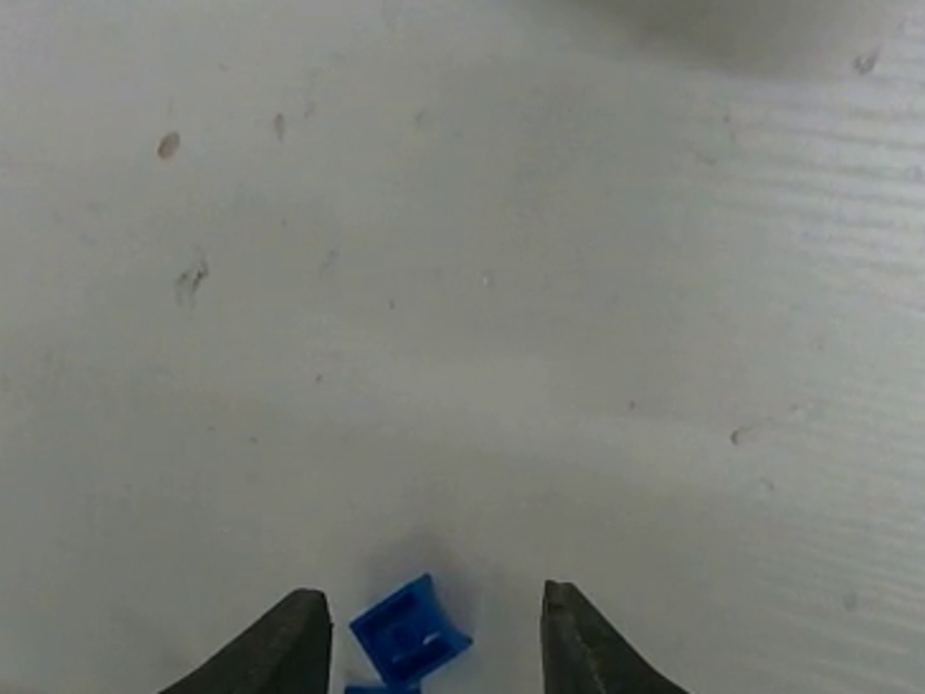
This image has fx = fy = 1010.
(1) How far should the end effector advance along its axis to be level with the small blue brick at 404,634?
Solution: 16 millimetres
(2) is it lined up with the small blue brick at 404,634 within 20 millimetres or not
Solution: nope
